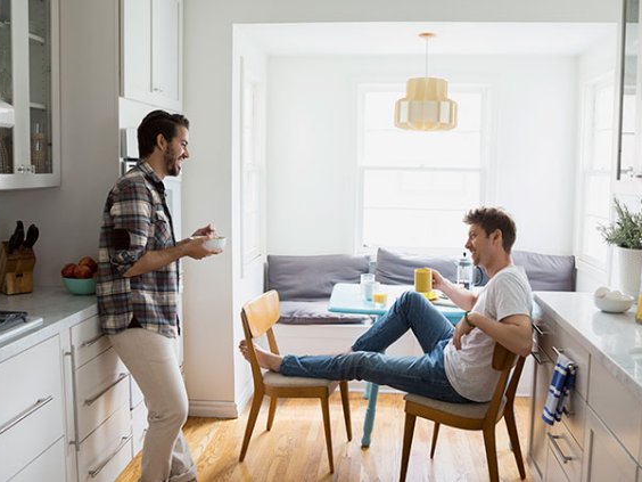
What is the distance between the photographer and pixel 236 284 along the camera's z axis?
13.5 ft

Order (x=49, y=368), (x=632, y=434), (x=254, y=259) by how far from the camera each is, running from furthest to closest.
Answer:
1. (x=254, y=259)
2. (x=49, y=368)
3. (x=632, y=434)

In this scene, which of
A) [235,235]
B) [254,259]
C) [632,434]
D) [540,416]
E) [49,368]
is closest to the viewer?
[632,434]

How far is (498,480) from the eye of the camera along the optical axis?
9.60 feet

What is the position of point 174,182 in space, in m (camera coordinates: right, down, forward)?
(-0.77, -0.30, 3.73)

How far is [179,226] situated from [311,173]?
63.8 inches

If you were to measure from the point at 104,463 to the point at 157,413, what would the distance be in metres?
0.36

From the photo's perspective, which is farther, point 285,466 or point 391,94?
point 391,94

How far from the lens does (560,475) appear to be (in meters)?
2.71

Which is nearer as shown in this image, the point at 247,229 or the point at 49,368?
the point at 49,368

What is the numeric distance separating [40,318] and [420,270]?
6.18 feet

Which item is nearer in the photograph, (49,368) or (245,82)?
(49,368)

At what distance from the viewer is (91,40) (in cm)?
310

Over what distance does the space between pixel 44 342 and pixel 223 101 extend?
1.89 meters

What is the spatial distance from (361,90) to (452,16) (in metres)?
1.42

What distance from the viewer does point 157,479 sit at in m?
2.87

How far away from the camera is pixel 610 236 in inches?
120

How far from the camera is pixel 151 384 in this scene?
2.78m

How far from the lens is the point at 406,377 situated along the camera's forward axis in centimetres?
306

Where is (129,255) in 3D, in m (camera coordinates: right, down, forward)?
(-0.70, 0.05, 2.61)

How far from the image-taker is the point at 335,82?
16.9 ft

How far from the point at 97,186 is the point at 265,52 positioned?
86.3 inches

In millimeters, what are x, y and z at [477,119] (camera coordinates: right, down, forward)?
(1143, -889, 5186)
